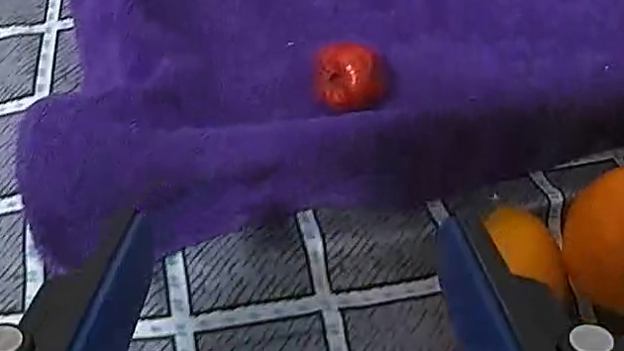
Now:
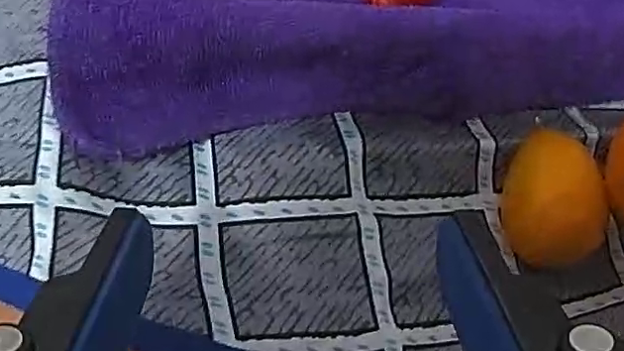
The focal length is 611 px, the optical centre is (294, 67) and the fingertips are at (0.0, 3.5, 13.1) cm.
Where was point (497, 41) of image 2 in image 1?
[453, 123]
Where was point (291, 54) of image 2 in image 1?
[241, 175]
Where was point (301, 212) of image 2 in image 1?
[268, 315]
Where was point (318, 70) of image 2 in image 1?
[272, 183]
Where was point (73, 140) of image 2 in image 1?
[55, 270]
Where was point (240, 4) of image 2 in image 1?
[187, 136]
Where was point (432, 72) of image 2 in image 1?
[384, 170]
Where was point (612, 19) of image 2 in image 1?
[576, 73]
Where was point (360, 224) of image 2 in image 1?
[324, 321]
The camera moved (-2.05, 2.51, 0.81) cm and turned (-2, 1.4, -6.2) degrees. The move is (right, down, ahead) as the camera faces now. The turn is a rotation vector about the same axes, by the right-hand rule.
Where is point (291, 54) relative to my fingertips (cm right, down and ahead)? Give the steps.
In image 1: (241, 175)
Lens distortion: small
Without the rotation = (241, 175) rotated by (2, -1.4, 6.2) degrees = (216, 146)
Parallax in y = 146 - 54 = 92 px
Pixels from centre = 146 - 67 = 79 px
Depth = (focal length * move down - pixels from centre * move ahead) / parallax = (611 * 2.51 - 79 * 0.81) / 92 = (1533.61 - 63.99) / 92 = 1469.62 / 92 = 16.0 cm
Right of the camera = (x - centre x) * depth / focal length = (291 - 294) * 16.0 / 611 = -0.1 cm
Down from the camera = (y - centre y) * depth / focal length = (54 - 67) * 16.0 / 611 = -0.3 cm
From the fingertips = (right, down, depth) - fingertips = (-0.1, -0.3, 16.0) - (0.0, 3.5, 13.1) = (-0.1, -3.8, 2.9) cm
Is that point where the fingertips would close? no
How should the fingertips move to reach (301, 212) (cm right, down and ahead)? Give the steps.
In image 1: (268, 315)
Lens distortion: too large to triangulate
Depth by eye: about 15.7 cm
Right of the camera = (x - centre x) * depth / focal length = (301 - 294) * 15.7 / 611 = 0.2 cm
Down from the camera = (y - centre y) * depth / focal length = (212 - 67) * 15.7 / 611 = 3.7 cm
From the fingertips = (right, down, depth) - fingertips = (0.2, 3.7, 15.7) - (0.0, 3.5, 13.1) = (0.2, 0.2, 2.6) cm
Is that point where the fingertips would close? no
